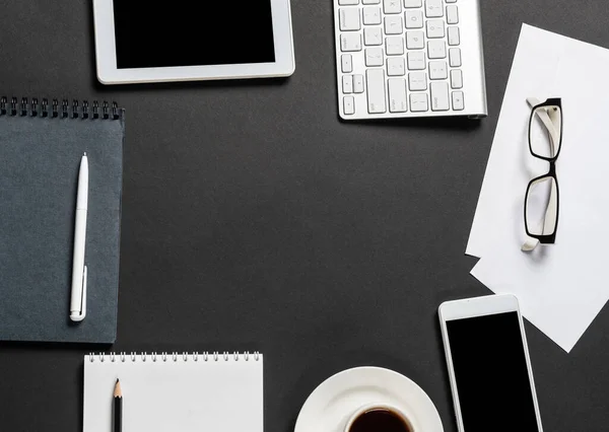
**Question:** Distance of the white pen from the lens?
(A) 127.7 cm
(B) 86.4 cm
**Answer:** B

**Question:** What is the depth value of the pen clip?
(A) 41.6 cm
(B) 371.5 cm
(C) 86.3 cm
(D) 179.0 cm
**Answer:** C

**Question:** Estimate the camera's range to the metal spiral binding seen at column 173, row 357.
(A) 48.3 cm
(B) 157.4 cm
(C) 26.8 cm
(D) 87.2 cm
**Answer:** D

**Question:** If you measured straight from the eyeglasses seen at column 546, row 182 to the white pen seen at column 80, row 246 with a ruler, what would you get?
(A) 20.7 cm
(B) 10.4 cm
(C) 41.1 cm
**Answer:** C

**Question:** Give me the depth of the surface at column 32, row 43.
(A) 46.5 cm
(B) 89.2 cm
**Answer:** B

**Question:** How far from the camera would you say the keyboard key seen at column 376, row 90 is?
(A) 170.6 cm
(B) 326.7 cm
(C) 89.1 cm
**Answer:** C

**Question:** what depth is the eyeglasses at
(A) 32.8 cm
(B) 150.2 cm
(C) 54.5 cm
(D) 90.4 cm
**Answer:** D

**Question:** Work out how far the metal spiral binding seen at column 173, row 357 is from the keyboard key seen at column 376, row 90.
(A) 17.0 cm
(B) 9.9 cm
(C) 29.1 cm
(D) 5.8 cm
**Answer:** C

